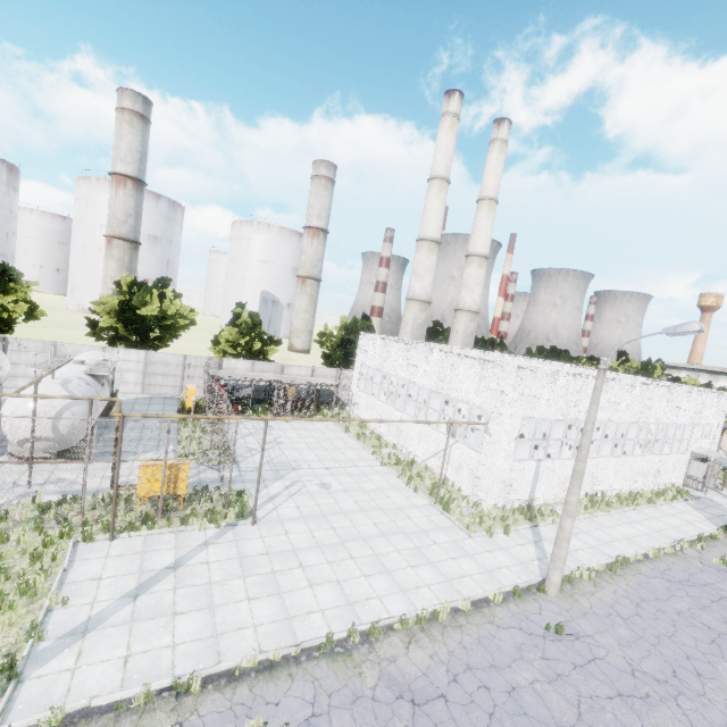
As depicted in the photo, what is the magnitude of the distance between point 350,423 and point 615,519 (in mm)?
19612

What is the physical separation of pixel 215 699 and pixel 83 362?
18848mm

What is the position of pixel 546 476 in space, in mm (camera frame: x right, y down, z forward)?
(10725, 6607, 21250)

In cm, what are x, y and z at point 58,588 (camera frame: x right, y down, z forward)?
(-867, 641, 1033)

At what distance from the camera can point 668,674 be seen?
424 inches

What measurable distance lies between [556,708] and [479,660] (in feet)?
6.34

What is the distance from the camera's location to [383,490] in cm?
1994

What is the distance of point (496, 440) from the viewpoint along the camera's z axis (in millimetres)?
19234

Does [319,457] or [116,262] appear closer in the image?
[319,457]

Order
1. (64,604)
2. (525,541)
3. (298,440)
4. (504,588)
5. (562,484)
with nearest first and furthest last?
(64,604) < (504,588) < (525,541) < (562,484) < (298,440)

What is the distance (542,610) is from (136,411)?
26.8m

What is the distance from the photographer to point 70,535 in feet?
40.7

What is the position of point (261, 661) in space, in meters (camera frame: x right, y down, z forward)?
(-2.56, 7.52, 9.16)

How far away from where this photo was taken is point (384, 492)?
19688 millimetres

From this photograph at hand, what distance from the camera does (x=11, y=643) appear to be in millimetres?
8625

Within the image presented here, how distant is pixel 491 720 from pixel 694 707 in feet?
20.1

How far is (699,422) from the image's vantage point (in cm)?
2891

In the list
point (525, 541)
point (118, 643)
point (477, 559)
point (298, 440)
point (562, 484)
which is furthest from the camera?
point (298, 440)

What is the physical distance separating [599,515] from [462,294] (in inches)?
1039

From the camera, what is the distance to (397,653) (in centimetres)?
1001

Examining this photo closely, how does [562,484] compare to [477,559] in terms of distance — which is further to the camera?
[562,484]

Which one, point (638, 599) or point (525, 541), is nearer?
point (638, 599)

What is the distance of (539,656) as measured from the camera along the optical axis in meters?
10.7
